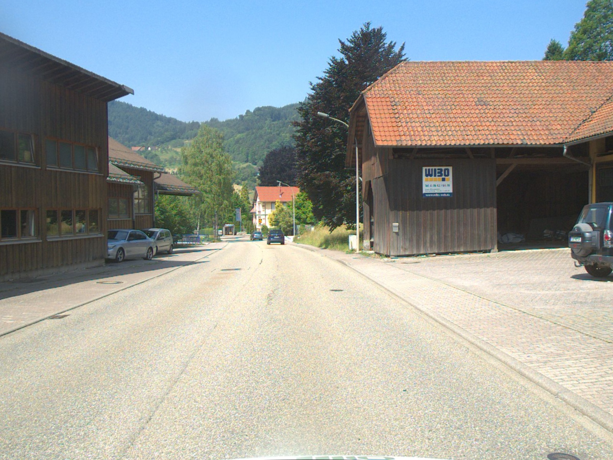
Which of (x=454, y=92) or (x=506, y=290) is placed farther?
(x=454, y=92)

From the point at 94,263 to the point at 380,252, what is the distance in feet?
42.2

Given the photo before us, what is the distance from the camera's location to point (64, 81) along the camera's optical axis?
22306mm

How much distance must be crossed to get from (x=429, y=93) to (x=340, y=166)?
14.4 metres

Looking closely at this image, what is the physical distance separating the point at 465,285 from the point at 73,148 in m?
15.9

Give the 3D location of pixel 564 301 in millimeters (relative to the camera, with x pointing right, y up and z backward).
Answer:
(4928, -1301, -11747)

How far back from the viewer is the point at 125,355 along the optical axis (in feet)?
25.3

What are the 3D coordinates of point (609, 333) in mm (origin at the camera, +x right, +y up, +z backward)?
(3973, -1288, -8080)

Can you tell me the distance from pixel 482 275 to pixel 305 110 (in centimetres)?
2664

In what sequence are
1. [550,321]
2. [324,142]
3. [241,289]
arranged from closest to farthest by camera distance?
[550,321] < [241,289] < [324,142]

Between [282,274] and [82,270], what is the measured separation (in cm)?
858

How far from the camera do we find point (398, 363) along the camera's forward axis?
23.2 feet

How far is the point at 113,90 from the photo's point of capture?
82.8ft

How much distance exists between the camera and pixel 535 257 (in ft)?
77.0

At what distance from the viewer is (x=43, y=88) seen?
71.2ft

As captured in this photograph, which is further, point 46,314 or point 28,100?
point 28,100

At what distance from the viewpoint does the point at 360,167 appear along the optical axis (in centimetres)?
3634

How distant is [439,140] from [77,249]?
15.0m

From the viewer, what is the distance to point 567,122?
87.4ft

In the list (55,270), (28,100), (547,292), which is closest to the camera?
(547,292)

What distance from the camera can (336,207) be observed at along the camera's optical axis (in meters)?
41.2

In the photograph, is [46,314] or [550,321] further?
[46,314]

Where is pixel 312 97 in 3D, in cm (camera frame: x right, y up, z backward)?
(40, 910, -4443)
